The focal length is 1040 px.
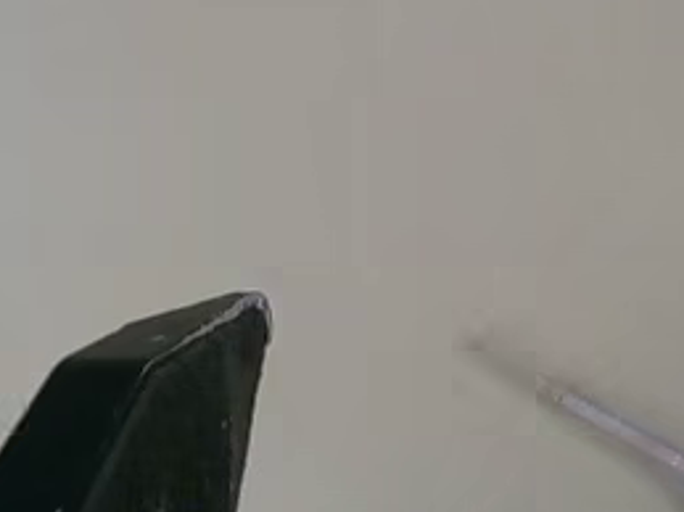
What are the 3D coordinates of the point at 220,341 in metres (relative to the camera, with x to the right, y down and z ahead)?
(-0.010, 0.007, 0.092)

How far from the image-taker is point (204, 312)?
0.312 feet

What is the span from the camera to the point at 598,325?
23.8 centimetres

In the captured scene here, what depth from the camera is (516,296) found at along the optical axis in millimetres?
247

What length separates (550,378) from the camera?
0.768 ft

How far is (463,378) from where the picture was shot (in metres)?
0.240

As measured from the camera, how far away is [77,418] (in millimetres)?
73

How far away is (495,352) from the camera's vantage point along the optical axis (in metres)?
0.241

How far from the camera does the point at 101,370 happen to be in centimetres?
7.8

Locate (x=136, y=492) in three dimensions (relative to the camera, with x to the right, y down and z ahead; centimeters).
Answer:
(-1.3, 1.6, 7.3)

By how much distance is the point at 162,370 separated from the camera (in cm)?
7.9

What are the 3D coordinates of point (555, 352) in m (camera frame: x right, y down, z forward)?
(0.050, 0.023, 0.238)
